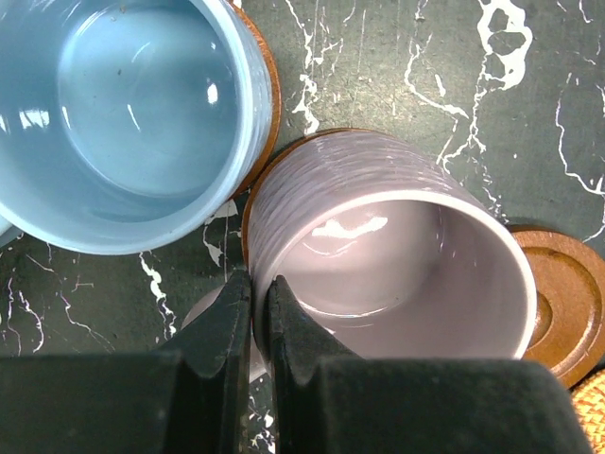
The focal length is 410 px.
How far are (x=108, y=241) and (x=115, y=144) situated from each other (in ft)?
0.277

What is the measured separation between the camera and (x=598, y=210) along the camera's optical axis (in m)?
0.231

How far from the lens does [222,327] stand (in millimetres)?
90

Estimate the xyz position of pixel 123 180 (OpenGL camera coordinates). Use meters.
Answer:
(-0.087, 0.023, -0.192)

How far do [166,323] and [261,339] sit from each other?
13.1 centimetres

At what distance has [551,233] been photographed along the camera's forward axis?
22.0 cm

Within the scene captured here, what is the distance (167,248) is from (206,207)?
0.360 feet

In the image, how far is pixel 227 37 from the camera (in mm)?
109

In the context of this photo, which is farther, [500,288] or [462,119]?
[462,119]

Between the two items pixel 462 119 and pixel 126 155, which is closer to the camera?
pixel 126 155

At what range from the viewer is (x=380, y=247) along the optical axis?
0.643 feet

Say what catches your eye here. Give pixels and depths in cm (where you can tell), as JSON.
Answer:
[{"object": "dark brown wooden coaster", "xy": [245, 213]}, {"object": "light blue cup", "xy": [95, 113], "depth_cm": 18.4}, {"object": "mauve cup", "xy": [388, 256], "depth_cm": 19.6}]

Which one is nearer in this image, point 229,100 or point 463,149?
point 229,100

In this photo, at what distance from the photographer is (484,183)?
223 millimetres

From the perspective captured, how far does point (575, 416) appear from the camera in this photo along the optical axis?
0.034 meters

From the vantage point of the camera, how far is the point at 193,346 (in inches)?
3.08

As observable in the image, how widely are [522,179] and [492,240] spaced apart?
106mm

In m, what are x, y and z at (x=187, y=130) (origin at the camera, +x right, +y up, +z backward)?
(-0.057, 0.048, -0.198)
